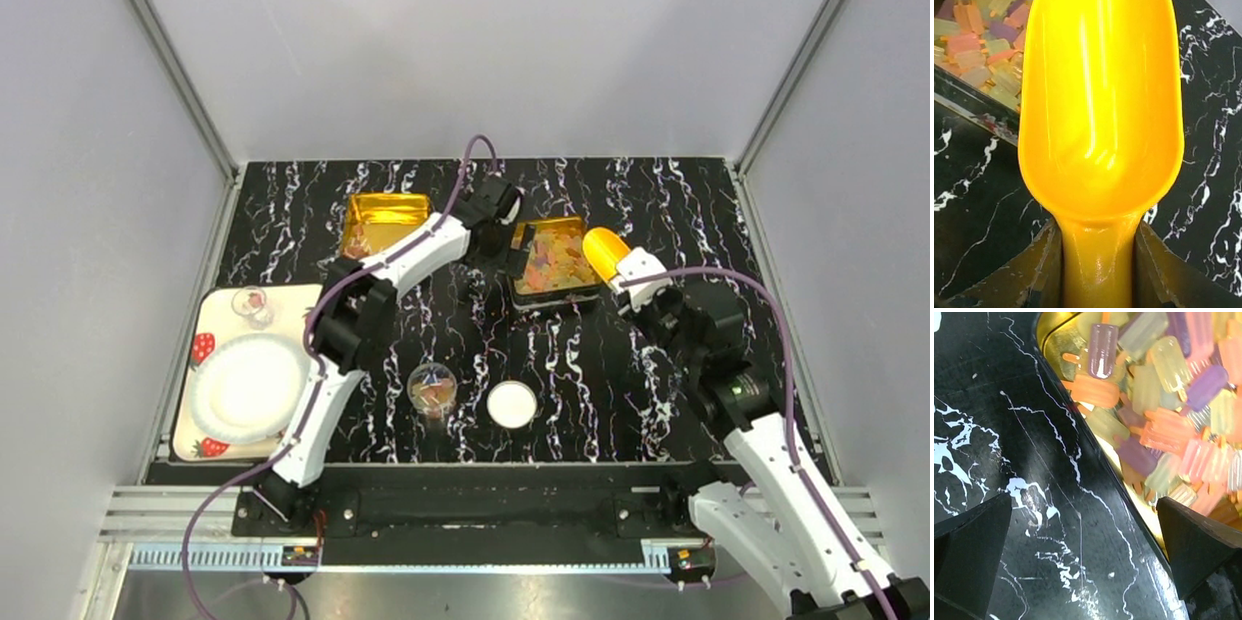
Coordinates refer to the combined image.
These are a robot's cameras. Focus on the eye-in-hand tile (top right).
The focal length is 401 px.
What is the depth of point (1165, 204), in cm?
45.0
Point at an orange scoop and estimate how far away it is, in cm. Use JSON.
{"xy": [1101, 91], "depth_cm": 16.3}
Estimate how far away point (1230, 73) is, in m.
0.574
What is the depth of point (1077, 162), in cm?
15.5
